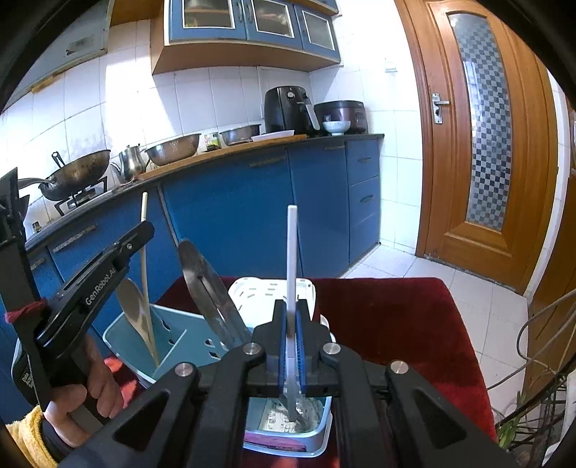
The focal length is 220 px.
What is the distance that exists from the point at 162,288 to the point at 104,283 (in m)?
0.58

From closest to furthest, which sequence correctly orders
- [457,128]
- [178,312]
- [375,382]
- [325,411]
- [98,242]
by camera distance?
1. [375,382]
2. [325,411]
3. [178,312]
4. [98,242]
5. [457,128]

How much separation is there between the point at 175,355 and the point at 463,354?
338 millimetres

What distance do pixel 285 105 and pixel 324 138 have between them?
11.66 inches

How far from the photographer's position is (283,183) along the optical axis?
80.0 centimetres

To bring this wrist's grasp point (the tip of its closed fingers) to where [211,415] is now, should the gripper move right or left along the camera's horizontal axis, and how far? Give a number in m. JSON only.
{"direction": "left", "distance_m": 0.023}

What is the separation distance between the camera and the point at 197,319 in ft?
0.53

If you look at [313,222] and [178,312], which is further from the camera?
[313,222]

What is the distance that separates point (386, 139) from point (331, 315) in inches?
50.54

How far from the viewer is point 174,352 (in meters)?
0.15

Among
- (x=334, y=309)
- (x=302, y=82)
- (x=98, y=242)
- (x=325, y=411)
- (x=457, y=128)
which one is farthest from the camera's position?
(x=302, y=82)

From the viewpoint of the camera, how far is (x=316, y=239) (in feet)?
3.38

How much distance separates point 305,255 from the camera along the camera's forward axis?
100.8cm

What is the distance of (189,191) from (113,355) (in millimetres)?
471

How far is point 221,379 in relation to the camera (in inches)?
2.39

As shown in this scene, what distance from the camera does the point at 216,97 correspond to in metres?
0.95

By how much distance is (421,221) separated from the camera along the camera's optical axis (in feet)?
4.01

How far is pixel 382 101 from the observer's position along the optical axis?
1.05 m

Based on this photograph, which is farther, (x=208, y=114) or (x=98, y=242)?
(x=208, y=114)

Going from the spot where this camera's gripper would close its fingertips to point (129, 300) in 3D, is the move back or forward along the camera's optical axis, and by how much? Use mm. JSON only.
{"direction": "forward", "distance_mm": 35}

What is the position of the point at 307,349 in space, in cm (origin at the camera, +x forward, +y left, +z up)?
(8.0, -0.7, -3.9)

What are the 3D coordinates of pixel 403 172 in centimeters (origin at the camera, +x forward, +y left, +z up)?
(118.5, -71.6, 48.5)

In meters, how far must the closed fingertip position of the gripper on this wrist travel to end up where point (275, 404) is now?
0.15

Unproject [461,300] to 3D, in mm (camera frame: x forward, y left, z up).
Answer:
(920, -952, -279)

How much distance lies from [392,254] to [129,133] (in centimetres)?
172.6

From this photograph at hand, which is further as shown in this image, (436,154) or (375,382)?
(436,154)

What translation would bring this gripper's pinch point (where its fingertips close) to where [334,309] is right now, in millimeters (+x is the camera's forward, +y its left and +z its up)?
(203, -70, -56)
